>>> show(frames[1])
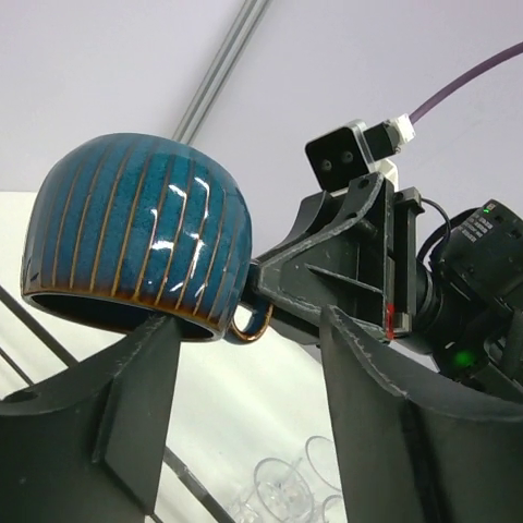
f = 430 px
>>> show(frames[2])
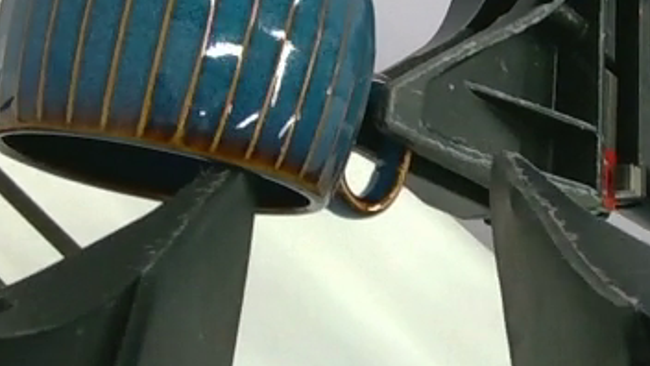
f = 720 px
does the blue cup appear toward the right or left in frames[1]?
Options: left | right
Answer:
left
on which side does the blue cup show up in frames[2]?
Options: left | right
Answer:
left
